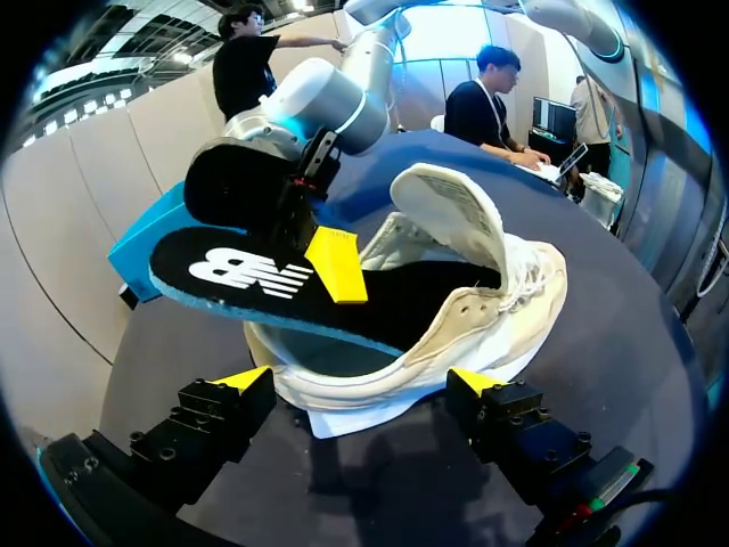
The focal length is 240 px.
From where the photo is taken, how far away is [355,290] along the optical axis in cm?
11.6

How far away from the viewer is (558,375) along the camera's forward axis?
0.15 metres

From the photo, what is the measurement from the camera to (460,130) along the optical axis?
0.97 m

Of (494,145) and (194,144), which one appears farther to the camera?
(194,144)

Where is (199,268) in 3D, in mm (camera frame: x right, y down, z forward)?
(-62, -4, 78)

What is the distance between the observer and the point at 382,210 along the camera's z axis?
0.40m

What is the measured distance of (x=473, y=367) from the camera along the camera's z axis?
139mm

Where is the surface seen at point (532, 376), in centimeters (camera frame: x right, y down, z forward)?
(15.1, 8.6, 16.1)

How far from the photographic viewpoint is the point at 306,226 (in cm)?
13.1

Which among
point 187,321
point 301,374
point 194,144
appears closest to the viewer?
point 301,374

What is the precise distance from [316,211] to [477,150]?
670 millimetres

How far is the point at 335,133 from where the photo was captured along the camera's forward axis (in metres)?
0.14

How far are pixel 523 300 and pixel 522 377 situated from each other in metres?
0.08

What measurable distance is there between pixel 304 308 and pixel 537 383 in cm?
20.3

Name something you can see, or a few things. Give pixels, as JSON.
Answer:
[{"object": "tongue", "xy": [450, 211]}]

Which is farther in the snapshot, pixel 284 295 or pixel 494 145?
pixel 494 145

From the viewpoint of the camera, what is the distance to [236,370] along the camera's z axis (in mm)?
225

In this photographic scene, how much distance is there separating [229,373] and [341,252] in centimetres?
20.8
